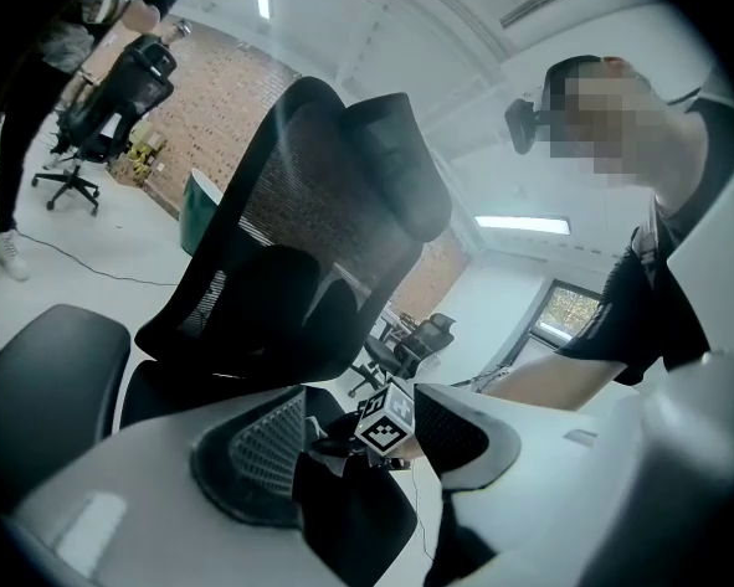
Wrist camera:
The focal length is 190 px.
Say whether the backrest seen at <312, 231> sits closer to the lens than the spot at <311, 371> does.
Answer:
yes
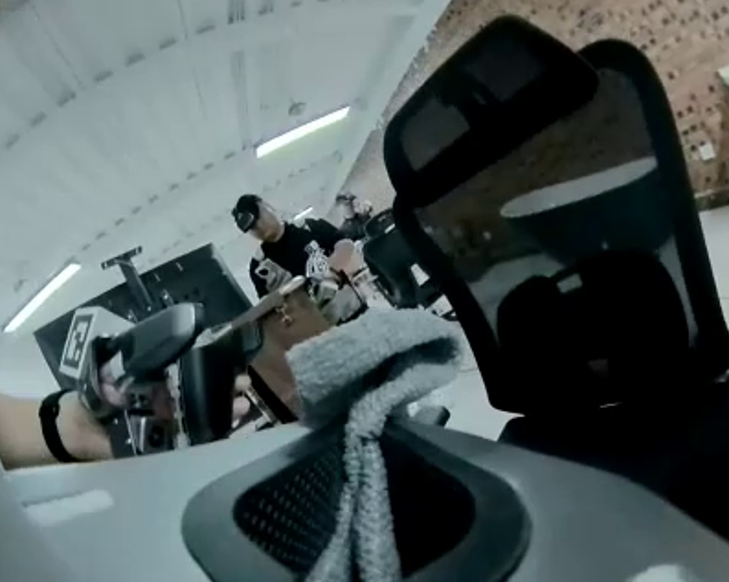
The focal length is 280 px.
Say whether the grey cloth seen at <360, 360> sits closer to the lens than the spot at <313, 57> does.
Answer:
yes
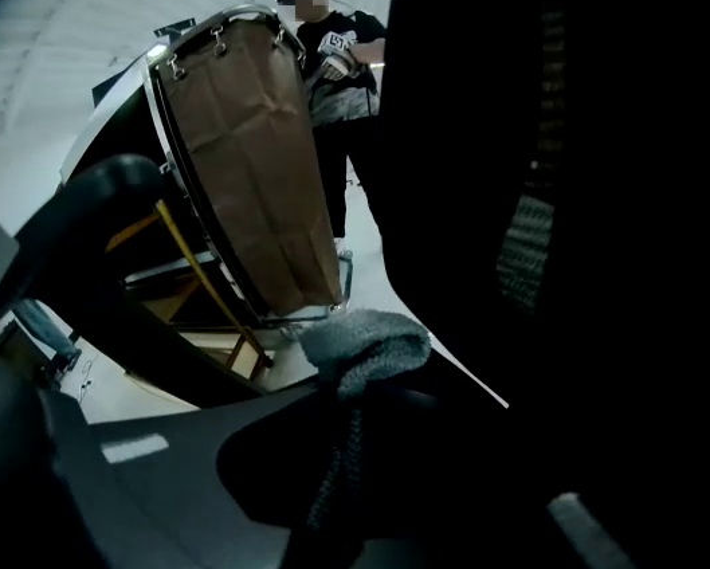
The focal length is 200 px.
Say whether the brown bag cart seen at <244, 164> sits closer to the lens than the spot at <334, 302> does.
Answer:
yes
